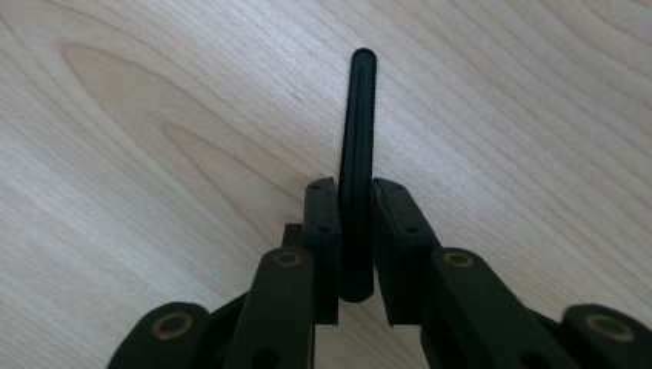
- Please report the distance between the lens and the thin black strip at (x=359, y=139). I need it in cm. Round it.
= 11
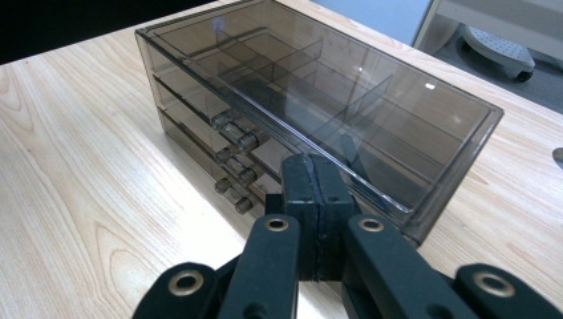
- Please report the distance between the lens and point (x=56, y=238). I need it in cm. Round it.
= 22
